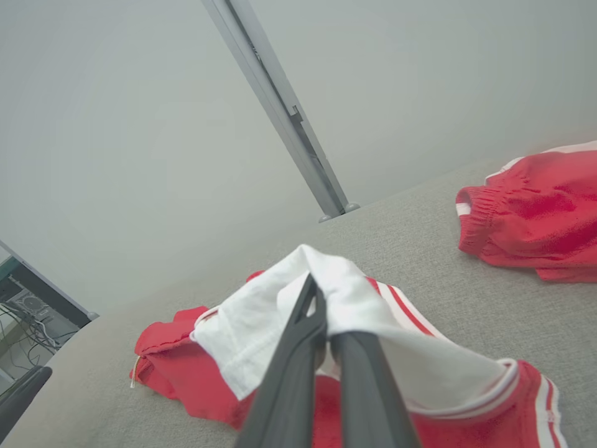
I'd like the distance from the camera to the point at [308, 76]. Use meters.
0.628 meters
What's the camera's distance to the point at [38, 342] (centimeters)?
175.5 centimeters
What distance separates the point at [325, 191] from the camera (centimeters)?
75.1 centimeters
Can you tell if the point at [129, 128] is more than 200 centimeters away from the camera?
no
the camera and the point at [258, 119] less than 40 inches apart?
yes
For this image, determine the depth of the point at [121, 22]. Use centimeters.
62.8 centimeters
